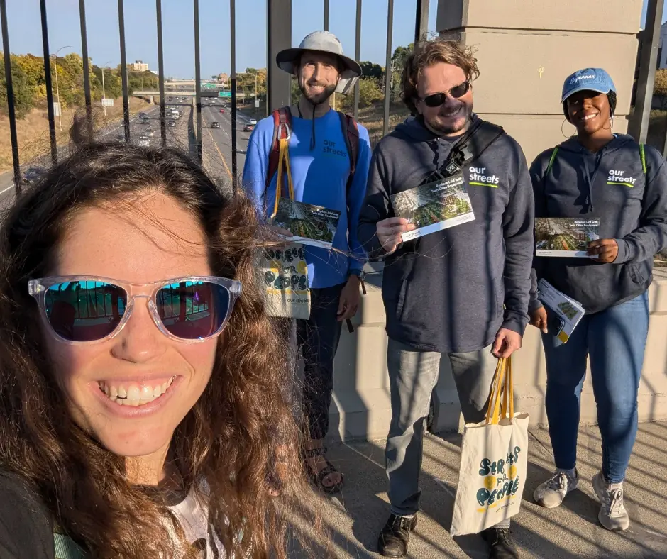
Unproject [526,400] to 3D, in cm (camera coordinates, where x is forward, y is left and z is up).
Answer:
(376, -126, -79)

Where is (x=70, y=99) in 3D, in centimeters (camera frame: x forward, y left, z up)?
(370, 168, 115)

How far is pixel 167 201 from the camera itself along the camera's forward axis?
122 cm

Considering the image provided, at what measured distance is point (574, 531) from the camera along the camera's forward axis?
9.32 feet

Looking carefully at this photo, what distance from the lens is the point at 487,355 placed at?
255 centimetres

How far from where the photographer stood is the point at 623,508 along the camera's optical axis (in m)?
2.89

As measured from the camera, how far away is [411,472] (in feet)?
8.71

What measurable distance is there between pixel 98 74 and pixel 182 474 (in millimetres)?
3281

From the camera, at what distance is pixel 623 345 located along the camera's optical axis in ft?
8.99

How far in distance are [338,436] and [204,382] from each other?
240 centimetres

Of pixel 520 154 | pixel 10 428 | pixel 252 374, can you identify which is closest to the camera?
pixel 10 428

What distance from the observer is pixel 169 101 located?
139 inches

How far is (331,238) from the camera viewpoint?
2.76 metres

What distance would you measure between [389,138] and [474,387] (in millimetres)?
1163

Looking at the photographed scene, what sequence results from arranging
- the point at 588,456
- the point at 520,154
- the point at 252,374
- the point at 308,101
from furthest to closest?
1. the point at 588,456
2. the point at 308,101
3. the point at 520,154
4. the point at 252,374

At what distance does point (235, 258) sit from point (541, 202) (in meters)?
1.97

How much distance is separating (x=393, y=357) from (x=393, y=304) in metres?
0.26

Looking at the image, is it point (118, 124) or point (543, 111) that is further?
point (543, 111)

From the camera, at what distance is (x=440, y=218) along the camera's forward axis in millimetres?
2314

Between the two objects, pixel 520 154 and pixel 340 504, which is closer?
pixel 520 154

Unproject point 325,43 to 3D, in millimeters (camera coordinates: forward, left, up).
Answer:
(2867, 40, 1170)

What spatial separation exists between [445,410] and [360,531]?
1096 millimetres

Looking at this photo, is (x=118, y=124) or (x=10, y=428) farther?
(x=118, y=124)
